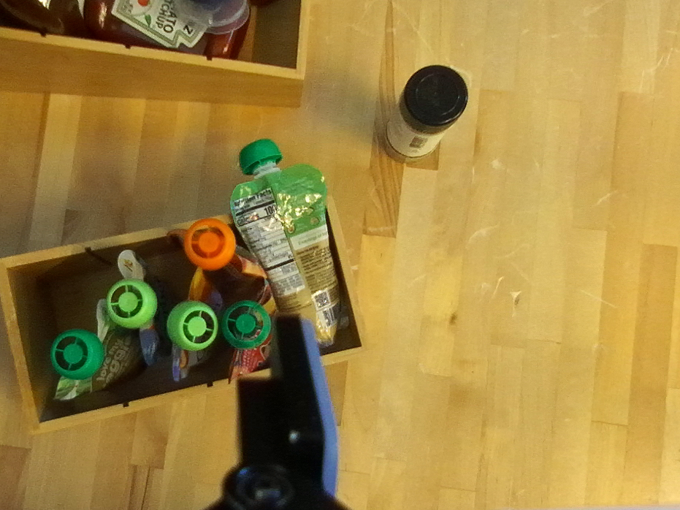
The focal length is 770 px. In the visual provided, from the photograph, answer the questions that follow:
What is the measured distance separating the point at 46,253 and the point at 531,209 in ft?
1.301

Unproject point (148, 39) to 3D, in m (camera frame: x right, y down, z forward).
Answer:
(-0.152, -0.171, 0.603)

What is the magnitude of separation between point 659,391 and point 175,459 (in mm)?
393

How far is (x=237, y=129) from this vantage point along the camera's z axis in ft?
2.163

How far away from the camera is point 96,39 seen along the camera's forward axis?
2.010 feet

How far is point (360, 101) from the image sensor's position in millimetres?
674

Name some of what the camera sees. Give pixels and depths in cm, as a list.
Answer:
- baby food box (17, 343): 53.8 cm
- leaning pouch (295, 229): 58.4 cm

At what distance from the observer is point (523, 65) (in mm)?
693

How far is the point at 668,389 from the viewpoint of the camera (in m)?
0.662

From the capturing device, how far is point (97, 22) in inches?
23.89

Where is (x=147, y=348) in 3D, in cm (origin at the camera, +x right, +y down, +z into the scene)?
(-15.6, 7.6, 60.6)

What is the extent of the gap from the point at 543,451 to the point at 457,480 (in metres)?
0.072

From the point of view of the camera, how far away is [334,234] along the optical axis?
2.004 feet

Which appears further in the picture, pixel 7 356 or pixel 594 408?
pixel 594 408

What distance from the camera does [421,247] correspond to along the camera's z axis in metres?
0.661

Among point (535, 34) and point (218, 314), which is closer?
point (218, 314)

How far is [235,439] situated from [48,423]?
156mm

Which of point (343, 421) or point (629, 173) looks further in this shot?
point (629, 173)
